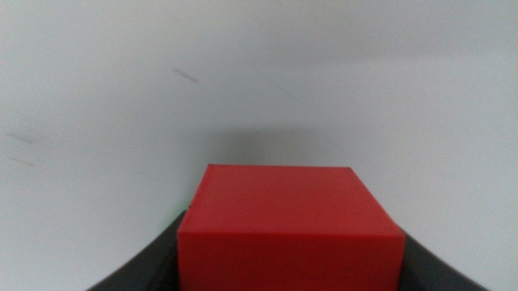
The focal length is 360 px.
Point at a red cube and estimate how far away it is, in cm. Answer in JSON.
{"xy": [290, 226], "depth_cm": 8.5}
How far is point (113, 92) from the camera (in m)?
0.198
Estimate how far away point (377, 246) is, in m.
0.087
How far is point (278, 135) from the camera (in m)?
0.204
